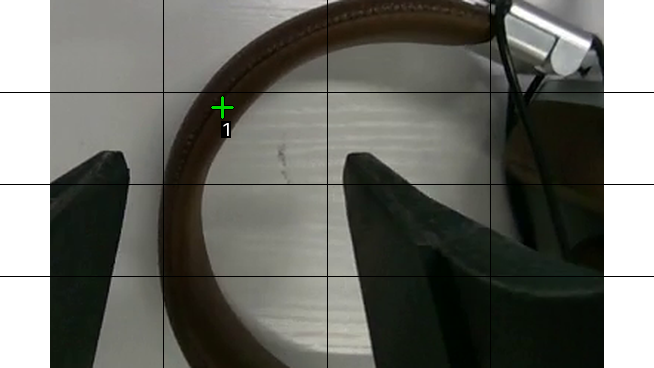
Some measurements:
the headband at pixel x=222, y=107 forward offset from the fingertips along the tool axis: 2.3cm.
